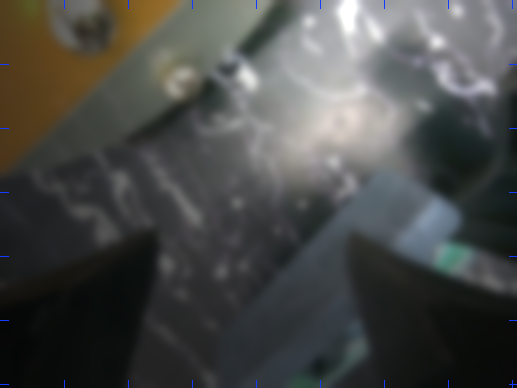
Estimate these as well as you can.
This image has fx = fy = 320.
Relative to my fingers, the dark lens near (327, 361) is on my right.
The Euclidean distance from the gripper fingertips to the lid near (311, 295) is 5 centimeters.
